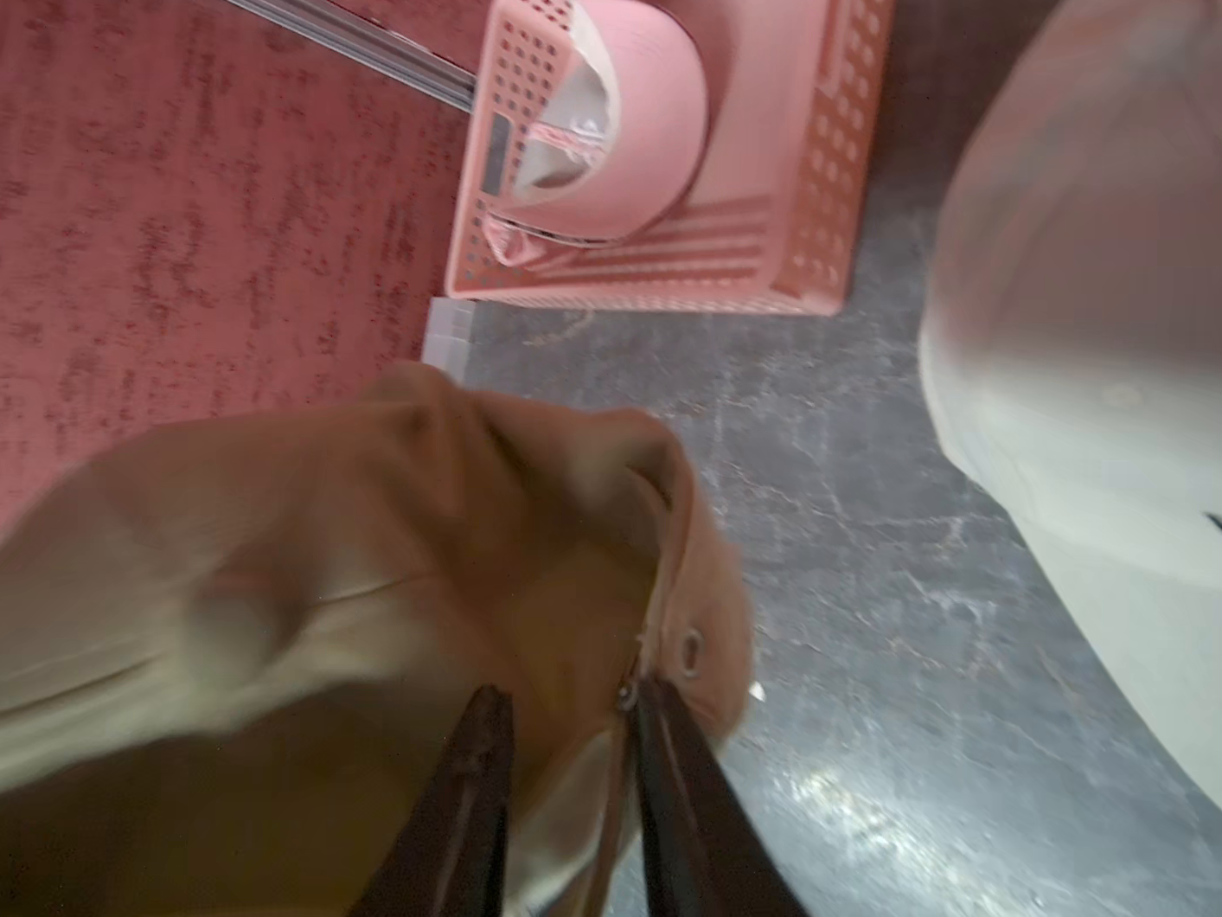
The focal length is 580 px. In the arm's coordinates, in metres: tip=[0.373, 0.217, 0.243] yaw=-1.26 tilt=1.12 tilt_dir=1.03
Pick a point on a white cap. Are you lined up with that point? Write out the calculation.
White cap: pixel (1167, 320)
Spot straight below the gripper: (730, 691)
Gap right in the picture ≈ 0.066 m
Gap up in the picture ≈ 0.072 m
Picture right, in the arm's axes = (cos(yaw), sin(yaw)) = (cos(-1.26), sin(-1.26)) = (0.306, -0.952)
Picture up, in the arm's axes = (-sin(yaw), cos(yaw)) = (0.952, 0.306)
Move = gap right × picture right + gap up × picture up = 0.066 × (0.306, -0.952) + 0.072 × (0.952, 0.306) = (0.089, -0.041) m
Target = tip + move = (0.373, 0.217) + (0.089, -0.041) = (0.462, 0.176) m
Distance to move = √(0.089² + (-0.041)²) = 0.098 m
Lined up (within 0.02 m)? 0.098 ≥ 0.02, so no
